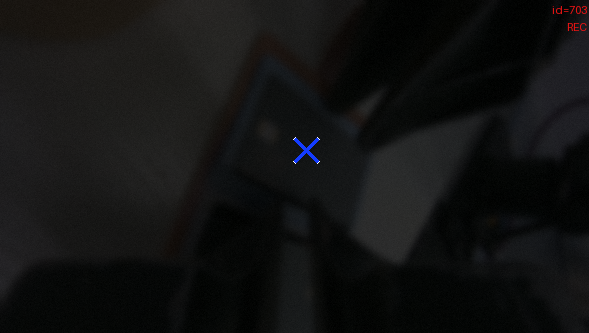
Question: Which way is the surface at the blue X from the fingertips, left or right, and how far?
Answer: Right: 0.6 cm

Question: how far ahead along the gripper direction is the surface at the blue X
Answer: 2.8 cm

